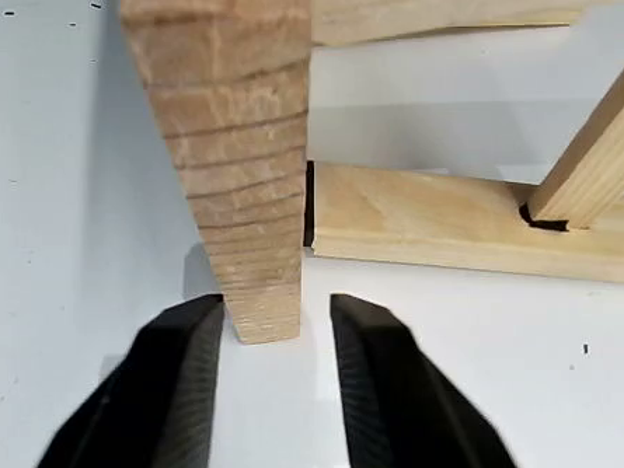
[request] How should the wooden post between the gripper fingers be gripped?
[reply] Firmly, by its two opposite sides
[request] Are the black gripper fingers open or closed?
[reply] The gripper fingers are open, with a gap between them.
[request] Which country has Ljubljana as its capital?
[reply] Slovenia
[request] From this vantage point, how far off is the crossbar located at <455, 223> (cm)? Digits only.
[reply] 15.0
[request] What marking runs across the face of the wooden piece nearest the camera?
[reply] Thin dark lines
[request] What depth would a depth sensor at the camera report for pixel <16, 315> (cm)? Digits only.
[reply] 15.1
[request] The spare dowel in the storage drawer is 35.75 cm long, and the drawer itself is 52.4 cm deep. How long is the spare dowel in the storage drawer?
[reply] 35.75 cm
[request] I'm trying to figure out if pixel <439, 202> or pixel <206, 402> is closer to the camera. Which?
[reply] pixel <206, 402>
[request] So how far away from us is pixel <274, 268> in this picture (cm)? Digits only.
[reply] 10.4
